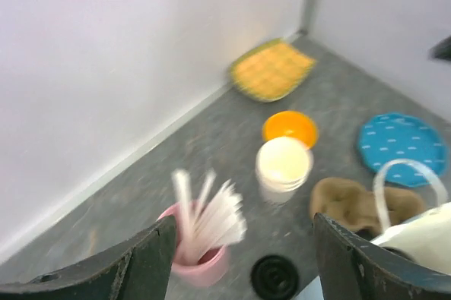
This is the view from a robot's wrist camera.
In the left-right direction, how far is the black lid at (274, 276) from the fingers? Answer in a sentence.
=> To line the gripper up with the black lid at (274, 276), it needs to move 51 mm to the right.
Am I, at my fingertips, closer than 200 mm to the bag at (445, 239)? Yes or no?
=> No
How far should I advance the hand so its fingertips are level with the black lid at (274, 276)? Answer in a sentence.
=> Depth-wise, along the approach, the black lid at (274, 276) lies in front of the fingers by 132 mm.
